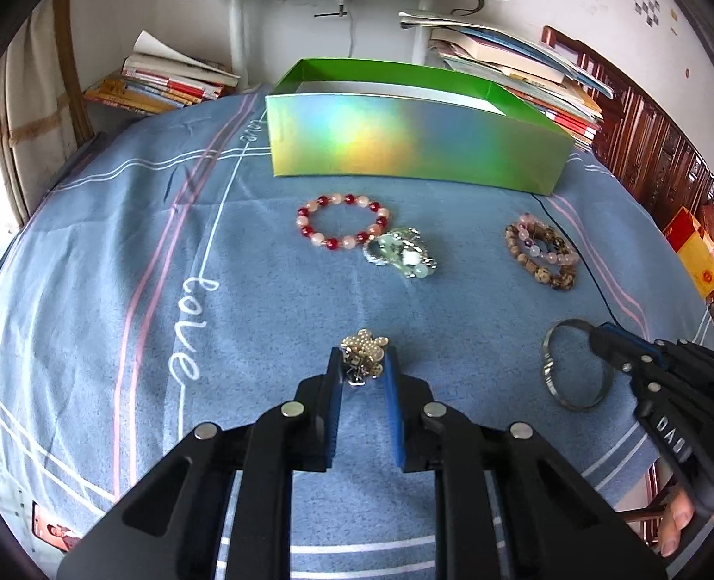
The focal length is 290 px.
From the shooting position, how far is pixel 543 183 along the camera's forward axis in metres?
0.23

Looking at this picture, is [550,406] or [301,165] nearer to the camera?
[550,406]

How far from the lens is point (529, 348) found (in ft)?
0.46

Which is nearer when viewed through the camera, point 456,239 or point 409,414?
point 409,414

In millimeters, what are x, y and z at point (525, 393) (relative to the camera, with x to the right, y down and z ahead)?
(88, 55, 123)

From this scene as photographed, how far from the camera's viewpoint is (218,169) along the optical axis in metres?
0.23

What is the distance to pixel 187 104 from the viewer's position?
34.4 cm

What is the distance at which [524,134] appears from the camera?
184mm

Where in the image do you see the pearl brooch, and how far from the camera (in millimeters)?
[364, 358], 121 millimeters

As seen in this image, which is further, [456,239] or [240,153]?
[240,153]

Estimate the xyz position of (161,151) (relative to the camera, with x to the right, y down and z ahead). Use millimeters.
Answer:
(-246, -171, 263)

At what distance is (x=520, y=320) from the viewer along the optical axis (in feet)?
0.49

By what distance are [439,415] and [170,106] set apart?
1.844ft

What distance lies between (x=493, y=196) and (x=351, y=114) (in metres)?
0.14

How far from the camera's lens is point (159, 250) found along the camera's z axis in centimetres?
16.7

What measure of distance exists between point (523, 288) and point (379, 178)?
0.14m

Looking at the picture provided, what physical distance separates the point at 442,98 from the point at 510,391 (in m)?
0.38

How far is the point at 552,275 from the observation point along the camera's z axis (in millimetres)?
166
